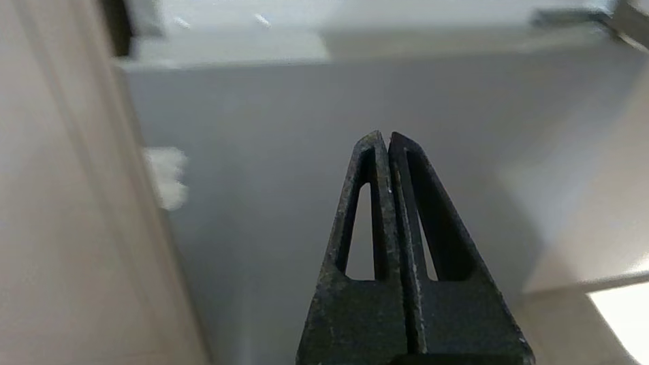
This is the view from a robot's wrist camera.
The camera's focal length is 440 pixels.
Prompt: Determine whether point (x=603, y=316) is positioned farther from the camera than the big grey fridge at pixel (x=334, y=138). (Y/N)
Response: Y

